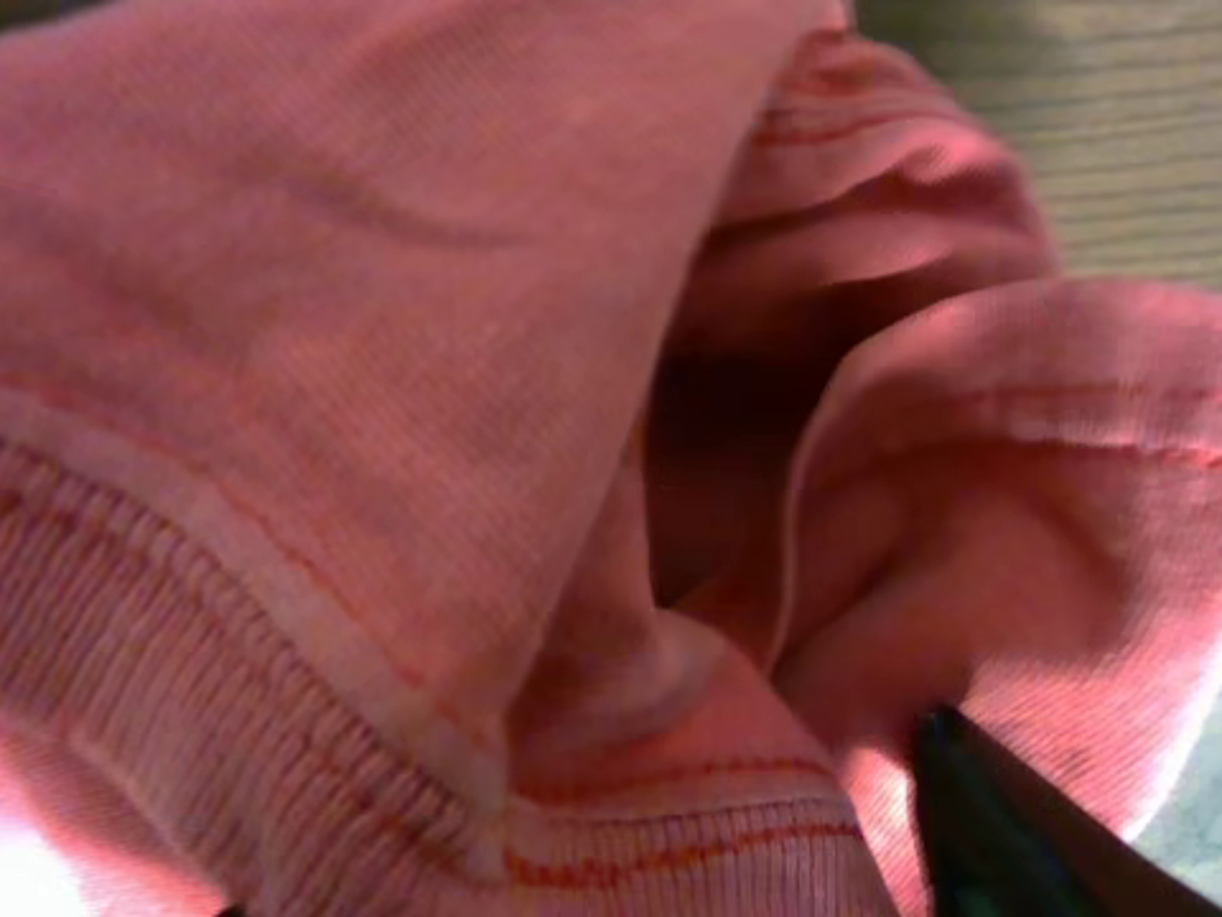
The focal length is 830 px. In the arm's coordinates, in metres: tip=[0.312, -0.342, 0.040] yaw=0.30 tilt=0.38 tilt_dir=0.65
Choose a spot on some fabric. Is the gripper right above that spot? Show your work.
Fabric: at (538, 431)
Spot straight below the gripper: (708, 752)
Error right in the picture ≈ -0.018 m
Error up in the picture ≈ 0.043 m
Picture right, in the arm's axes = (cos(yaw), sin(yaw)) = (cos(0.30), sin(0.30)) = (0.955, 0.296)
Picture up, in the arm's axes = (-sin(yaw), cos(yaw)) = (-0.296, 0.955)
Move = error right * picture right + error up * picture up = -0.018 * (0.955, 0.296) + 0.043 * (-0.296, 0.955) = (-0.030, 0.036) m
Target = tip + move = (0.312, -0.342) + (-0.030, 0.036) = (0.282, -0.306) m
Length of the move = sqrt((-0.030)^2 + 0.036^2) = 0.047 m
Lined up (within 0.02 m)? 0.047 >= 0.02, so no
